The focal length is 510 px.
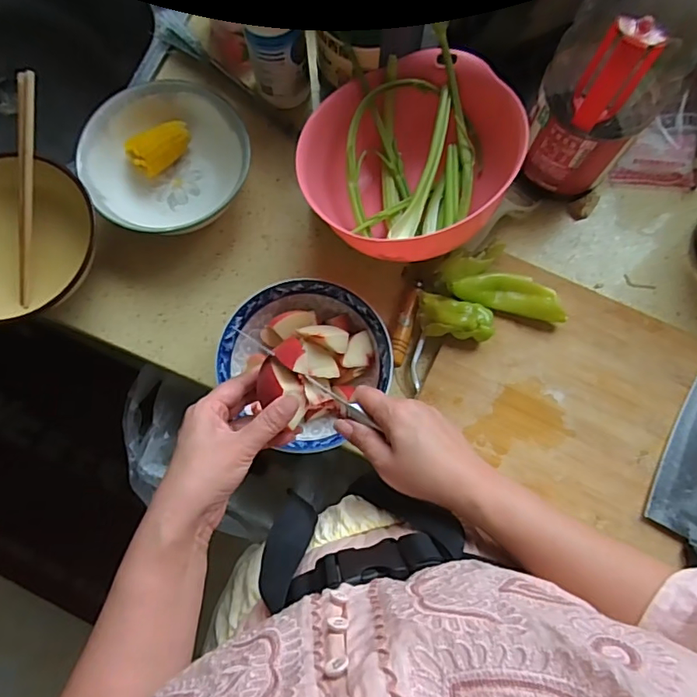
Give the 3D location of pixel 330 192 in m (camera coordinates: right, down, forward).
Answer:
(-0.019, -0.167, 0.548)

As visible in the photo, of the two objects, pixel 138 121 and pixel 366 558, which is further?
pixel 138 121

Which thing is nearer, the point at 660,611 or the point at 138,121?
the point at 660,611

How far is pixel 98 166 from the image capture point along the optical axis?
55.5 cm

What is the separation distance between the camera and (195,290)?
582 millimetres

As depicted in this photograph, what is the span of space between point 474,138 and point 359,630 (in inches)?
18.77

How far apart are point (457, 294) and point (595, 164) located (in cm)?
18.7

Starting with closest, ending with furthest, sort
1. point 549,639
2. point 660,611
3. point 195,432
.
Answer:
point 549,639, point 660,611, point 195,432

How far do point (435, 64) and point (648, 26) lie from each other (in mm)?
199

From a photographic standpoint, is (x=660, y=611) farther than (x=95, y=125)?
No

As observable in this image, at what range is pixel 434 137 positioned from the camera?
20.42 inches

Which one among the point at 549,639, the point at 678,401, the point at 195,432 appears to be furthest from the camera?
the point at 678,401

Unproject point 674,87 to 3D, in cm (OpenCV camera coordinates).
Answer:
(27.4, -22.0, 43.1)

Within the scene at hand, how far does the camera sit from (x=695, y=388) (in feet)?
1.721

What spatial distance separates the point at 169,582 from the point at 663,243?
23.33 inches

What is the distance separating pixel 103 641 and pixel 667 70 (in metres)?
0.581

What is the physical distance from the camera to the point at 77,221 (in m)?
0.576

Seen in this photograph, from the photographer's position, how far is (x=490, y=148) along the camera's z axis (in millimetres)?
521

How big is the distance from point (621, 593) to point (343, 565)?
168mm

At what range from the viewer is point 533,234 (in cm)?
58.9

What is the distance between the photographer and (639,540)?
0.501 metres

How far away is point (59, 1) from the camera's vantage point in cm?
79.3

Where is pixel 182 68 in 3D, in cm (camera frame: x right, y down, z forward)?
(-20.3, -34.3, 62.5)
